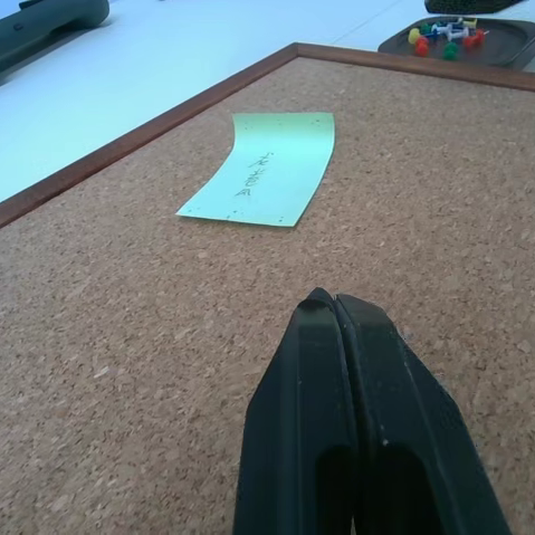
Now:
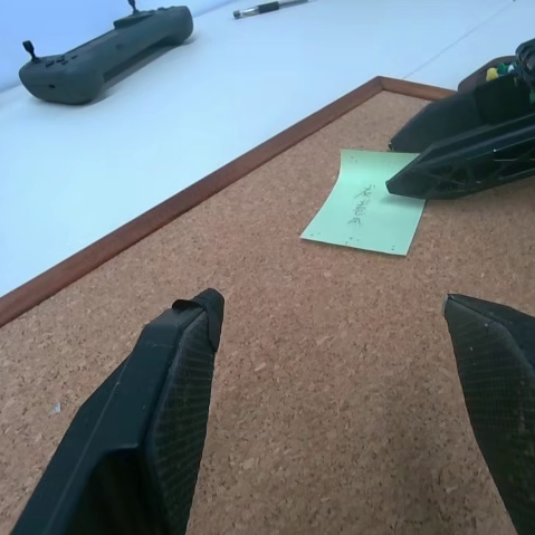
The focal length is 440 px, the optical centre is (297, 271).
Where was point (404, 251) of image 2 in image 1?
[294, 223]
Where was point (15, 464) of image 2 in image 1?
out of view
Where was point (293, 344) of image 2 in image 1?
[146, 341]
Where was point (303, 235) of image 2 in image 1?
[180, 212]
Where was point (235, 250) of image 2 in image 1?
[101, 235]
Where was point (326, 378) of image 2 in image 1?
[179, 381]
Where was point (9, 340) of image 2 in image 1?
out of view
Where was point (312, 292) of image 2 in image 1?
[180, 277]
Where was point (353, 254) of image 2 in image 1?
[236, 230]
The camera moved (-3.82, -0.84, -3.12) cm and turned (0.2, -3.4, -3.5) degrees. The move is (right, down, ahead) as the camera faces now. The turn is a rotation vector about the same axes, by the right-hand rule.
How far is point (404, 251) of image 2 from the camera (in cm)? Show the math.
Match in image 1: (294, 223)
Lens distortion: small
With the camera's turn undone = (294, 223) rotated by (-0.2, 3.4, 3.5) degrees = (323, 225)
Disparity in x = 323 - 404 = -81 px
Pixels from centre = 323 - 297 = 26 px
Depth = (focal length * move right - pixels from centre * move ahead) / disparity = (440 * (-3.82) - 26 * (-3.12)) / (-81) = (-1680.8 - (-81.12)) / (-81) = -1599.68 / (-81) = 19.7 cm
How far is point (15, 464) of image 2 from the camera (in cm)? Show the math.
Match in image 1: out of view, so can't triangulate
Depth by eye ≈ 14.6 cm
